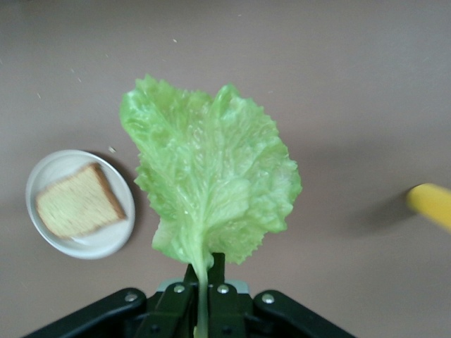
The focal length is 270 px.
Give the lettuce's coordinates in the camera frame, in cm, with axes x right, y down, z forward.
(-0.5, 0.2, 15.7)
Give the 3D coordinates of the bread relative to the camera origin, in cm, with the axis convention x right, y down, z forward.
(-26.1, 6.1, 47.7)
